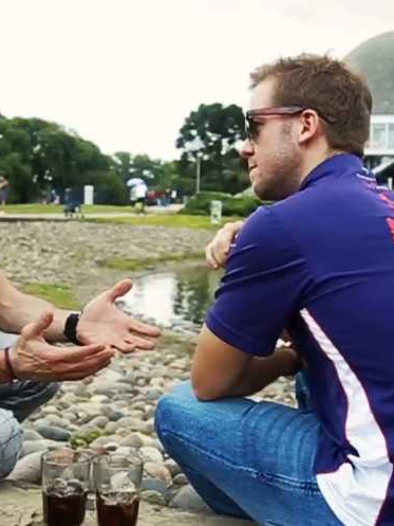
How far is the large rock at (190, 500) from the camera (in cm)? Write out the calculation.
Edges: (169, 504), (212, 512)
True size ≈ 15.3 cm
Size in the image = sqrt((212 - 169)^2 + (512 - 504)^2) = 44 px
Focal length ≈ 940 px
Depth = focal length * true size / size in the image = 940 * 15.3 / 44 = 326.9 cm
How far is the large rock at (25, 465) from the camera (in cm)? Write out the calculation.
Edges: (7, 477), (41, 477)
True size ≈ 12.9 cm
Size in the image = 41 - 7 = 34 px
Depth = focal length * true size / size in the image = 940 * 12.9 / 34 = 356.6 cm
